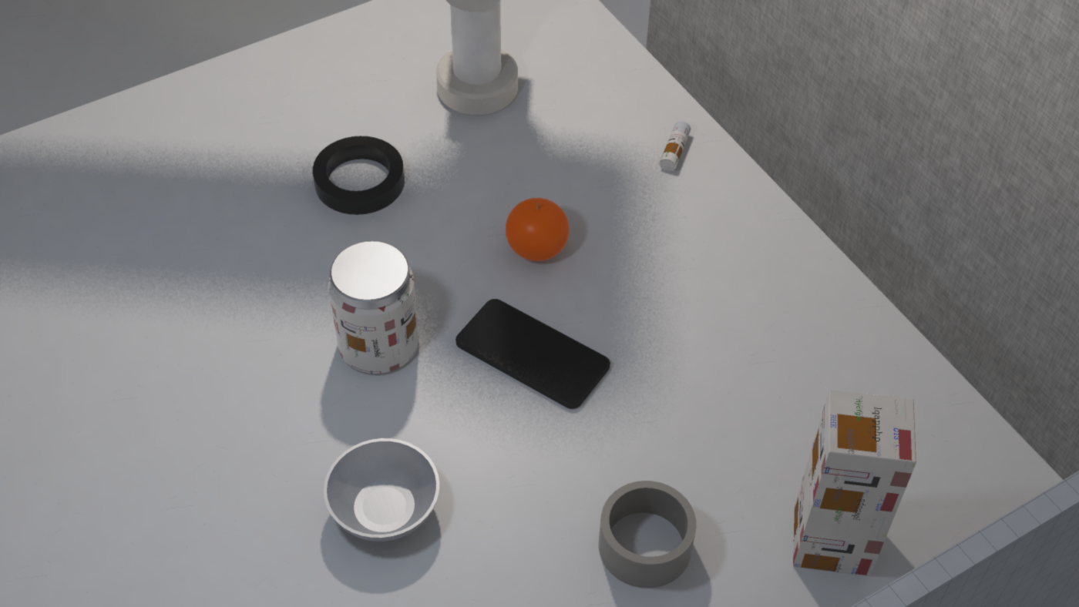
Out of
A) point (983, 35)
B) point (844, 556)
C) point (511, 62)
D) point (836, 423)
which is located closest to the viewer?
point (836, 423)

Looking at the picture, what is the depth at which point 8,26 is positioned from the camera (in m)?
2.95

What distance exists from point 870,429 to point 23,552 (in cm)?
82.0

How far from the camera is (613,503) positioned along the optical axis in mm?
1380

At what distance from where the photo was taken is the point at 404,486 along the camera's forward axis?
56.69 inches

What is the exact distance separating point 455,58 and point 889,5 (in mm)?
535

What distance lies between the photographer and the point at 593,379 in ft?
4.99

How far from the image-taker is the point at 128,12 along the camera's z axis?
2.98m

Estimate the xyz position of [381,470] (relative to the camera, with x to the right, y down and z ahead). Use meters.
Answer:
(-0.160, 0.170, 1.444)

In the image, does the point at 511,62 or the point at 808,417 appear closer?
the point at 808,417

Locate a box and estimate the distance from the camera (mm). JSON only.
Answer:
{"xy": [853, 481], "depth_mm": 1263}

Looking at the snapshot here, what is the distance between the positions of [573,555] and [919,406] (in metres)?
0.41

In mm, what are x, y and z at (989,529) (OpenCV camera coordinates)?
(334, 168, 1052)

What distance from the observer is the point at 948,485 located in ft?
4.77

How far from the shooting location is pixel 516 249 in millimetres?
1606

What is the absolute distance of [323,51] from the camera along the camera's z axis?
185.8 cm

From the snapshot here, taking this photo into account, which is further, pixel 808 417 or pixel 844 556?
pixel 808 417

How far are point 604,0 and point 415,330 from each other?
5.486 feet
